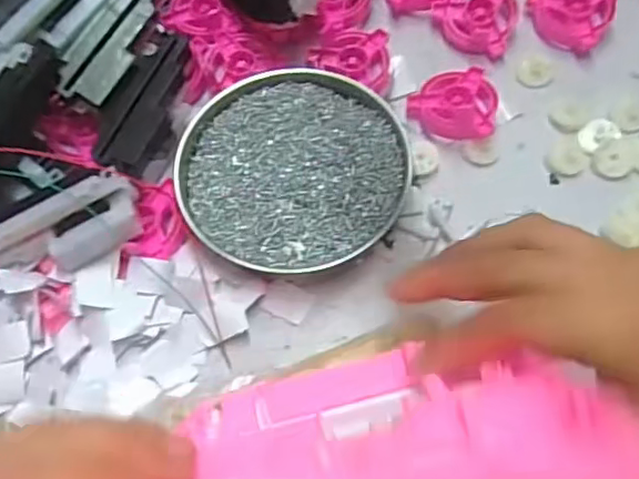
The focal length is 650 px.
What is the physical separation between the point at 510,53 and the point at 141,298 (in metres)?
0.286

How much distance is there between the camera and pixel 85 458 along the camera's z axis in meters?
0.167

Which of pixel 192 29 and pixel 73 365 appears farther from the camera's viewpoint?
pixel 192 29

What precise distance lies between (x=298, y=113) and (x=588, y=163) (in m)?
0.178

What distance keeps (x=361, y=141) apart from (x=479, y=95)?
0.081 meters

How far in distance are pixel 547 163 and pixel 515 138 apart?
0.025 meters

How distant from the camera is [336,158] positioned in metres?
0.393

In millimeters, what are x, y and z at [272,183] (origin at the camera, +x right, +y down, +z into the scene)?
(-29, -35, 397)

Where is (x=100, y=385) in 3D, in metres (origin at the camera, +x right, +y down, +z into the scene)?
(-0.122, 0.081, 0.354)

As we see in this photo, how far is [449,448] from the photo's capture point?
205 millimetres

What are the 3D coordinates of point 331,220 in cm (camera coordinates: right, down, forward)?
(0.7, -1.2, 38.4)

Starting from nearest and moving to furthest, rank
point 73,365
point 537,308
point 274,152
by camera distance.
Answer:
point 537,308 → point 73,365 → point 274,152

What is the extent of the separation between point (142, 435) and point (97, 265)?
0.200 meters

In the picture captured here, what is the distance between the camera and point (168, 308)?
366 mm

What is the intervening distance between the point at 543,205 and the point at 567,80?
0.309ft

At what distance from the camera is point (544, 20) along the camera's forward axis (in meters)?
0.433

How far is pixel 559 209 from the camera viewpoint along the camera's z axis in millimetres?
387

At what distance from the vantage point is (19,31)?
36.7 cm

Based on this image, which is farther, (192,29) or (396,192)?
(192,29)

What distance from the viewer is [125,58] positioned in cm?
39.1

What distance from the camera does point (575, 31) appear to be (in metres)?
0.428

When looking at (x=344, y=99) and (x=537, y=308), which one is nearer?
(x=537, y=308)

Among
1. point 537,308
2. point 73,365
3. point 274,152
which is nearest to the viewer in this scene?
point 537,308
